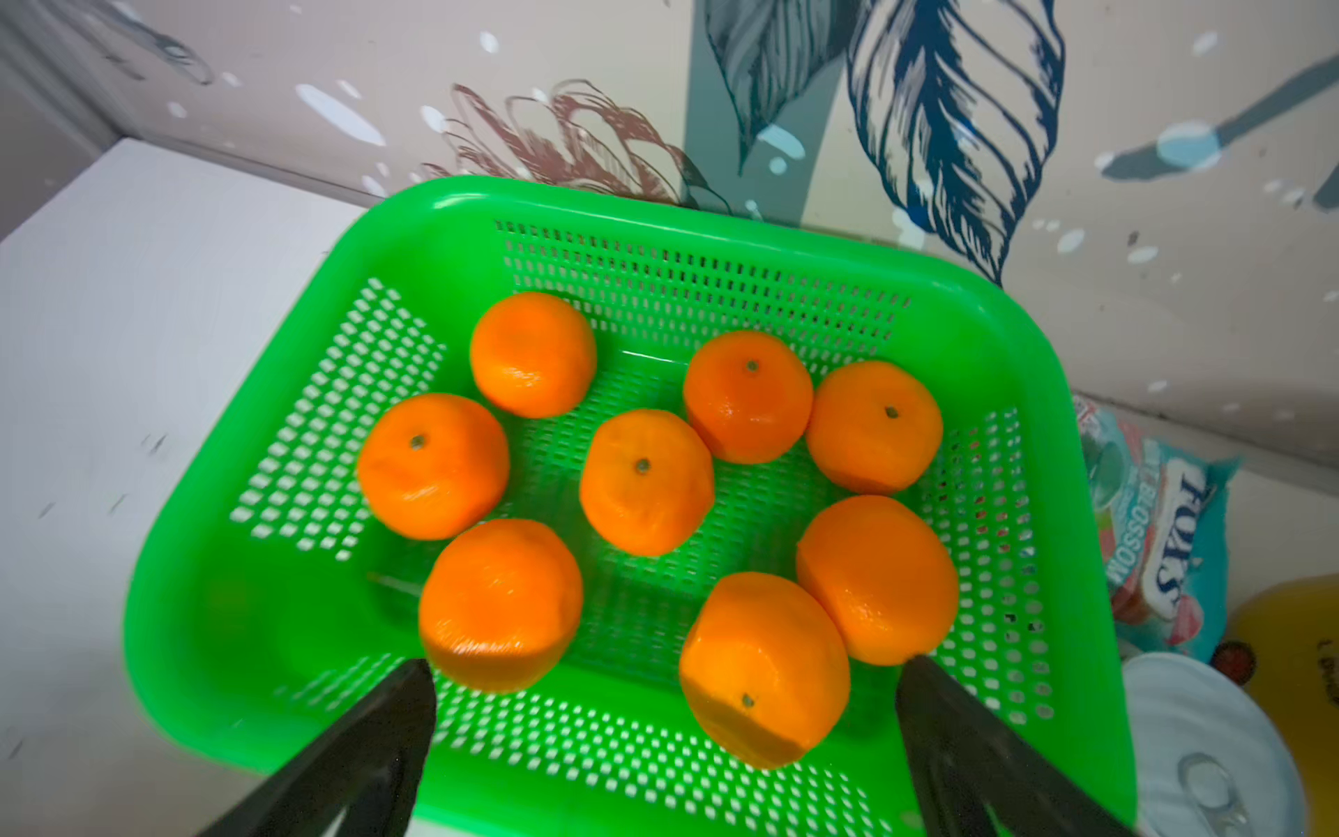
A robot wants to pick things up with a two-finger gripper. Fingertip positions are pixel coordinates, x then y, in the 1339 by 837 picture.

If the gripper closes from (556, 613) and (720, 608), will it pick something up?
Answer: No

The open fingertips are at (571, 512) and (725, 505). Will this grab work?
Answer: Yes

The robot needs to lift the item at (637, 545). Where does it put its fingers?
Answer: [[568, 497], [727, 484]]

